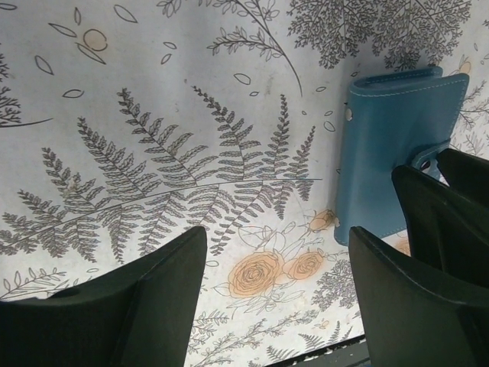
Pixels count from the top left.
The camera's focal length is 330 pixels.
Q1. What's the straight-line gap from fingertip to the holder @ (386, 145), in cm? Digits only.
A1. 8.0

